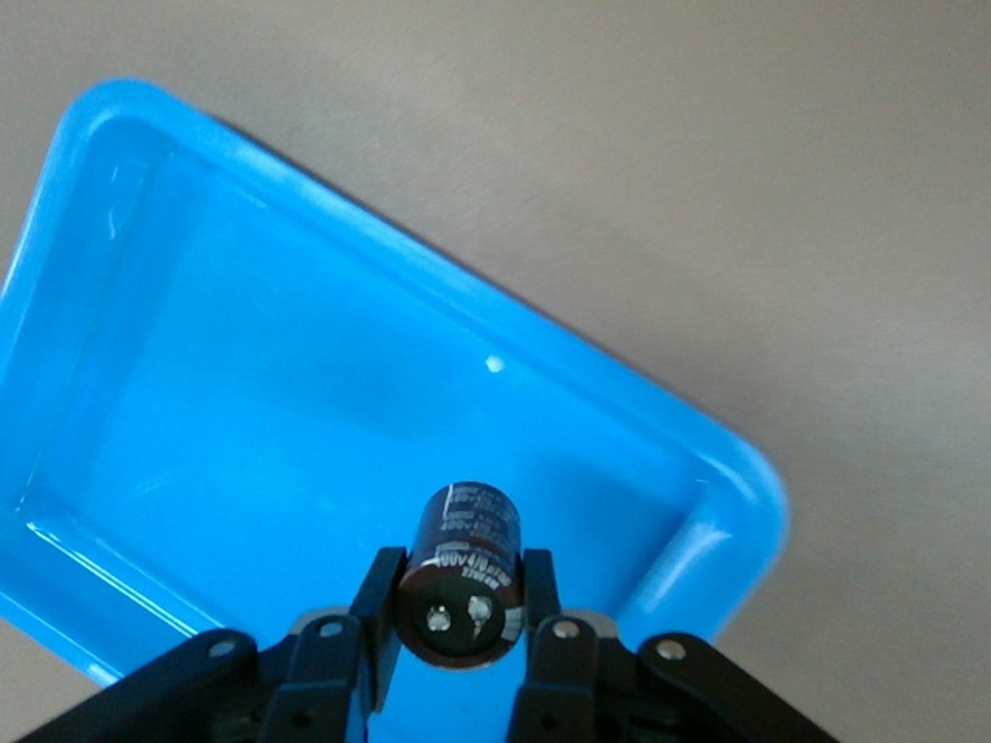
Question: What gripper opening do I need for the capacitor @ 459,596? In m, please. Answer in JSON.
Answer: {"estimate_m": 0.026}

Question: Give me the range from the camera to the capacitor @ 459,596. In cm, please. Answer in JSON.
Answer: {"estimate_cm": 13.4}

